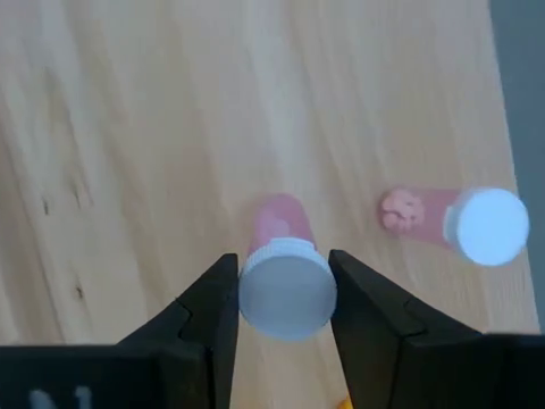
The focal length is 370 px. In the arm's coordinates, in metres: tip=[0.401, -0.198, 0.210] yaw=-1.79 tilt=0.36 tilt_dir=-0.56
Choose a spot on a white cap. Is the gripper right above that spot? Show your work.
White cap: at (286, 278)
Where the gripper would land: (277, 269)
Error right in the image ≈ -0.002 m
Error up in the image ≈ 0.002 m
Image right, in the arm's axes = (cos(yaw), sin(yaw)) = (cos(-1.79), sin(-1.79)) = (-0.217, -0.976)
Image up, in the arm's axes = (-sin(yaw), cos(yaw)) = (0.976, -0.217)
Move = error right · image right + error up · image up = -0.002 · (-0.217, -0.976) + 0.002 · (0.976, -0.217) = (0.002, 0.002) m
New position = tip + move = (0.401, -0.198) + (0.002, 0.002) = (0.403, -0.196) m
Distance to move = √(0.002² + 0.002²) = 0.003 m
Lined up (within 0.02 m)? 0.003 < 0.02, so yes
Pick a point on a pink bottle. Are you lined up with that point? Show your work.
Pink bottle: at (472, 220)
Where the gripper would land: (277, 269)
Error right in the image ≈ 0.068 m
Error up in the image ≈ 0.014 m
Image right, in the arm's axes = (cos(yaw), sin(yaw)) = (cos(-1.79), sin(-1.79)) = (-0.217, -0.976)
Image up, in the arm's axes = (-sin(yaw), cos(yaw)) = (0.976, -0.217)
Move = error right · image right + error up · image up = 0.068 · (-0.217, -0.976) + 0.014 · (0.976, -0.217) = (-0.001, -0.069) m
New position = tip + move = (0.401, -0.198) + (-0.001, -0.069) = (0.400, -0.267) m
Distance to move = √((-0.001)² + (-0.069)²) = 0.069 m
Lined up (within 0.02 m)? 0.069 ≥ 0.02, so no
